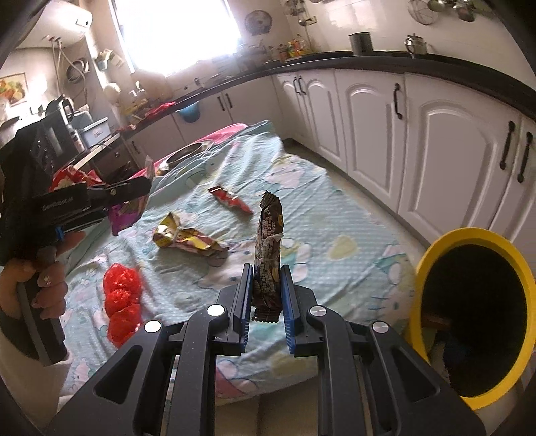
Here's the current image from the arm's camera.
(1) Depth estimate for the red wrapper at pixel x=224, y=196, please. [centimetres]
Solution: 33.8
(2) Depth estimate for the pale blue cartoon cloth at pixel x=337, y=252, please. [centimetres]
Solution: 21.6
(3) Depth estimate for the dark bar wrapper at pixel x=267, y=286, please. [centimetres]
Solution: 11.0
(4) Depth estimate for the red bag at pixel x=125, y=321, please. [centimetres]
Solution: 17.7
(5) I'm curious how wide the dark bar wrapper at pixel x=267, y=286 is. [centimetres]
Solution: 1.5
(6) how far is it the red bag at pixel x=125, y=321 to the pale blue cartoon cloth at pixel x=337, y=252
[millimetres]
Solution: 260
